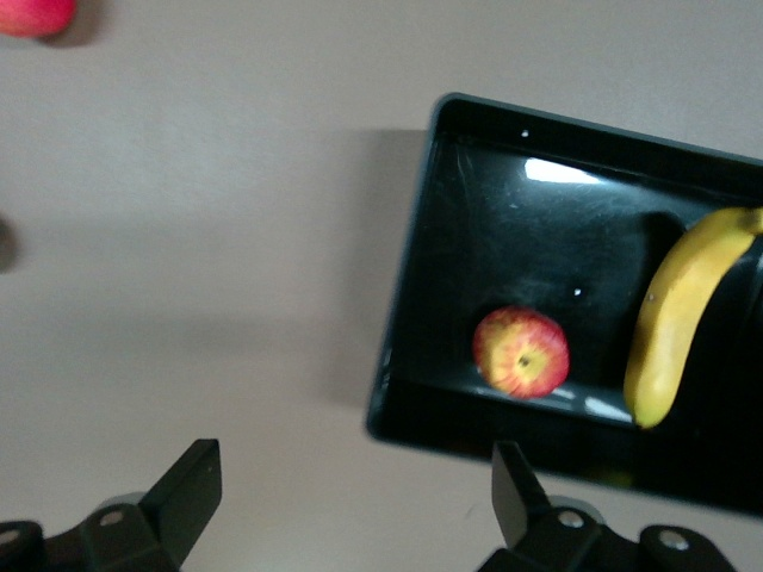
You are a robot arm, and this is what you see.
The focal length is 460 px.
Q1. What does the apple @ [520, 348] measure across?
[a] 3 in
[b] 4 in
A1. [a] 3 in

